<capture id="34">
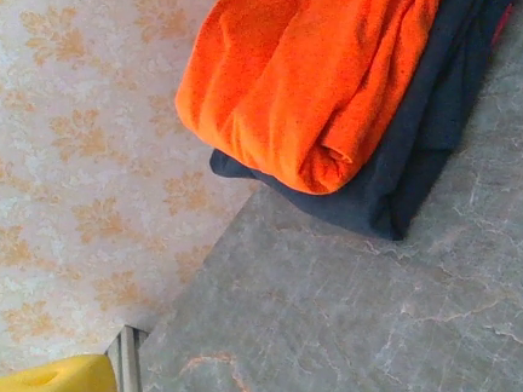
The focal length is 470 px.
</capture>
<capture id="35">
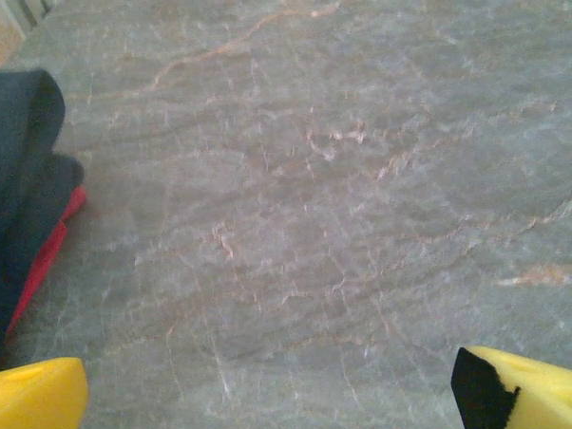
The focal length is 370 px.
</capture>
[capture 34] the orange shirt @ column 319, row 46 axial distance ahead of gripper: 232 mm.
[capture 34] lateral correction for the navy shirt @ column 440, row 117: Right.
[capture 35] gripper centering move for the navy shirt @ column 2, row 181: 105 mm to the left, then 25 mm up.
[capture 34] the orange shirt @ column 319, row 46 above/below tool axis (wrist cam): 29 mm up.
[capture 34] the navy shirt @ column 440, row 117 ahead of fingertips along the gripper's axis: 219 mm.
